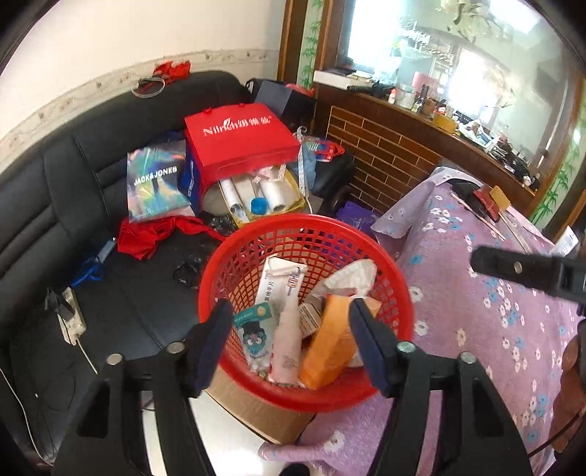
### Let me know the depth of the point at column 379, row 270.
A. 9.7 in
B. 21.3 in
A

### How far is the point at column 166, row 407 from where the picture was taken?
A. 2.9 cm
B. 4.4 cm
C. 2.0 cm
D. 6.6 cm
B

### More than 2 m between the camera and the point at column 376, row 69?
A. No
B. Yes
A

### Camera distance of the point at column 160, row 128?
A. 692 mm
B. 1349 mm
A

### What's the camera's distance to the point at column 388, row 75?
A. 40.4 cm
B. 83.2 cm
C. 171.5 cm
B

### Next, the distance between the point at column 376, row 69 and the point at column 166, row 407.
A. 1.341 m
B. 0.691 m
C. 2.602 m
A

